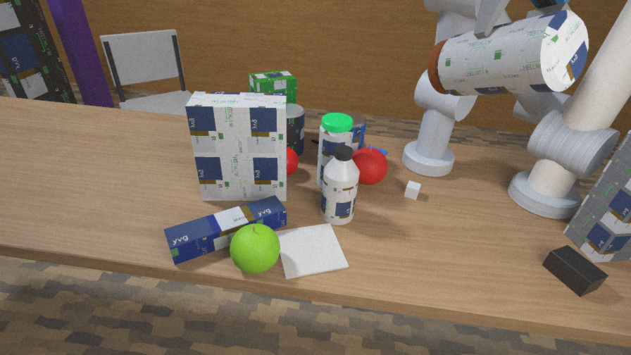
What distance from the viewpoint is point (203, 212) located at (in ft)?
2.030

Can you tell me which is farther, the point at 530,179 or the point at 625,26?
the point at 530,179

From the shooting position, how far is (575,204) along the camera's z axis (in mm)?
636

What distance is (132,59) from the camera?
80.51 inches

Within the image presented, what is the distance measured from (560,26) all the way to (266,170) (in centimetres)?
45.6

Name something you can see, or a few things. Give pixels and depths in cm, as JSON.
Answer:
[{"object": "box", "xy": [239, 144], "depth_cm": 57.8}, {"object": "jar", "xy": [513, 58], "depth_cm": 29.7}, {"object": "bottle", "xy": [339, 187], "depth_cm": 56.0}]

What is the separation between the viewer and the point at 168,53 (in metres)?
2.150

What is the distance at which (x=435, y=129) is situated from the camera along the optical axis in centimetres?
70.7

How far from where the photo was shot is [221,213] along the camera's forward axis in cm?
56.4

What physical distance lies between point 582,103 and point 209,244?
0.659 meters

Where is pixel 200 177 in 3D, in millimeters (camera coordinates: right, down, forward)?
(-208, -1, 612)

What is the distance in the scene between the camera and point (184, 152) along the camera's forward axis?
783mm

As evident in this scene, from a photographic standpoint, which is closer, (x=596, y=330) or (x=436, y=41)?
(x=596, y=330)

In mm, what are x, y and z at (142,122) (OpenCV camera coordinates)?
(-455, -144, 891)

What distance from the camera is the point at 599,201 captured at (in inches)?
21.61

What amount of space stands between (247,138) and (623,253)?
2.141ft

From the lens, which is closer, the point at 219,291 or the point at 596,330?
the point at 596,330

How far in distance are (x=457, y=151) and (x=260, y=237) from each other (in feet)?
1.922
